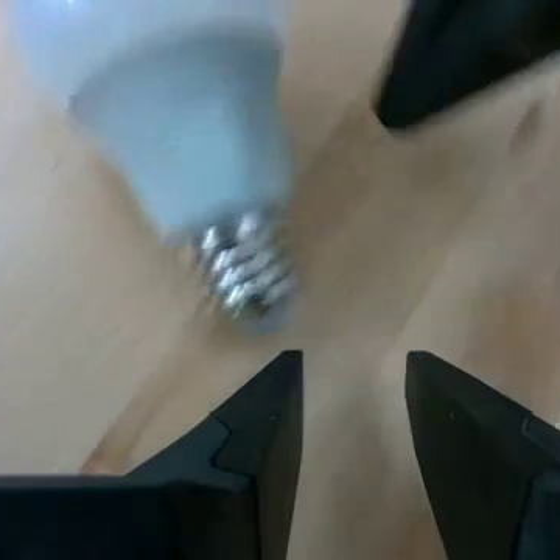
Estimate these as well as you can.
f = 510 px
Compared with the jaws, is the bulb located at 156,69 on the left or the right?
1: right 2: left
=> 2
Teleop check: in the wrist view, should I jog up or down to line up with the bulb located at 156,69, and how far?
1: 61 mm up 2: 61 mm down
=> 1
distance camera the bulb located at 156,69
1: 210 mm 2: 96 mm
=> 2
